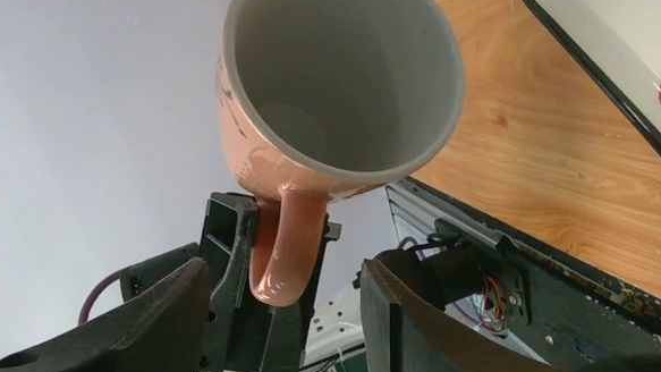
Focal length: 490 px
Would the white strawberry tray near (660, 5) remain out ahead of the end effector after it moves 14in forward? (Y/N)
N
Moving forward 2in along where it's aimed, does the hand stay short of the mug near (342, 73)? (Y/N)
Y
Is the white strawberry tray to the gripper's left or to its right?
right
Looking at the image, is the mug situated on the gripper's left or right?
right
